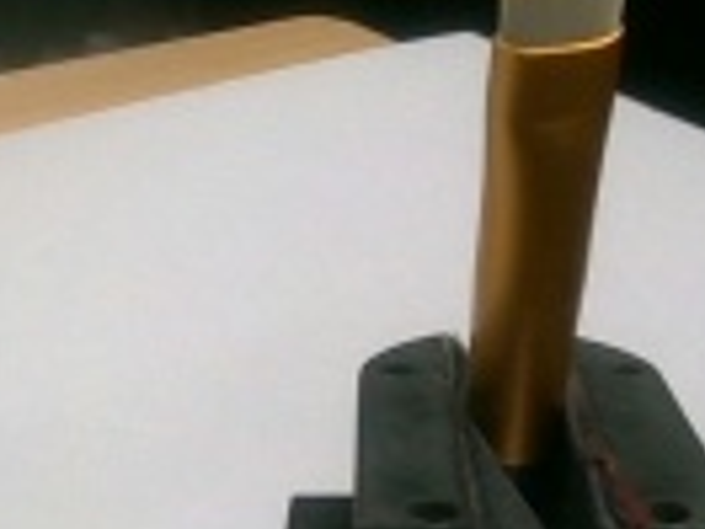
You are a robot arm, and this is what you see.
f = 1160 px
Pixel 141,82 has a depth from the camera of 57.8 centimeters.
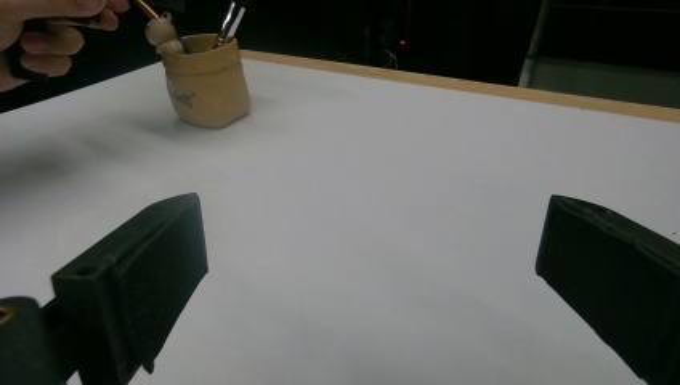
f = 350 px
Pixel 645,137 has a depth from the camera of 29.5 centimeters.
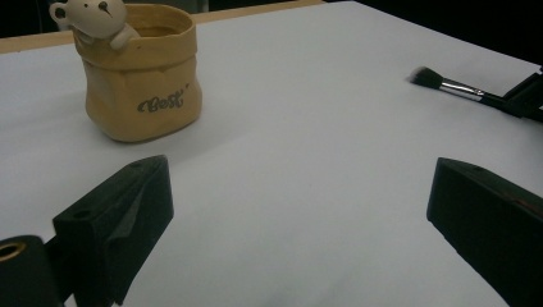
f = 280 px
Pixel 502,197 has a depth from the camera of 6.8 centimeters.
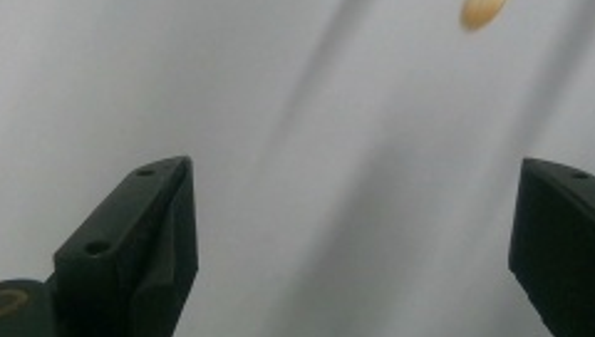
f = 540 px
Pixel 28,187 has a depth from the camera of 16.9 centimeters.
